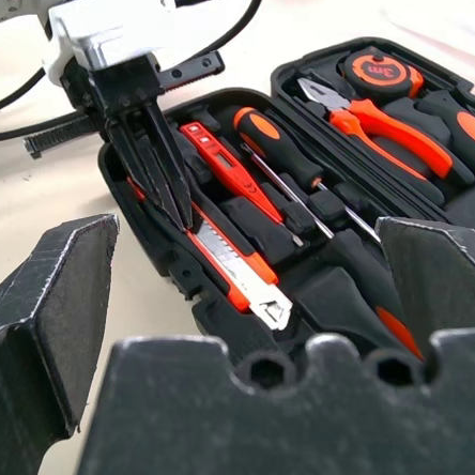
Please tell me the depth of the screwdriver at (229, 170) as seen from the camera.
278mm
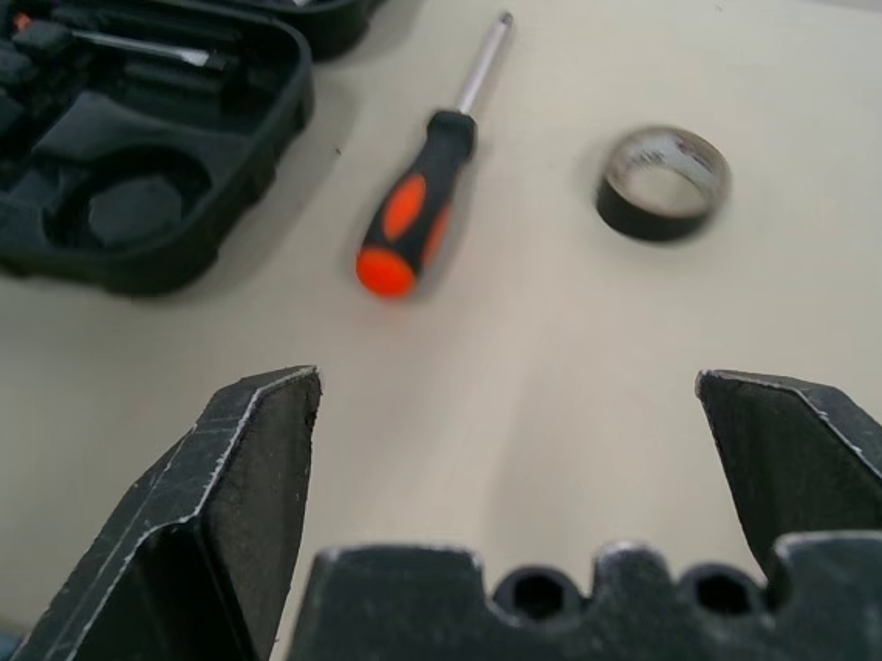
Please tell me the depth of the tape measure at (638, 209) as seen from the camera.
241mm
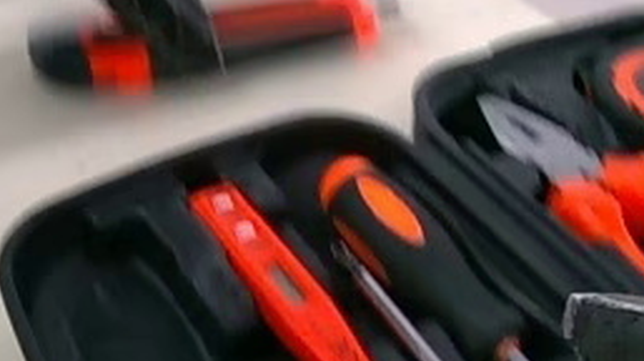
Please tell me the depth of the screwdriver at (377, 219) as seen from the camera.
298mm
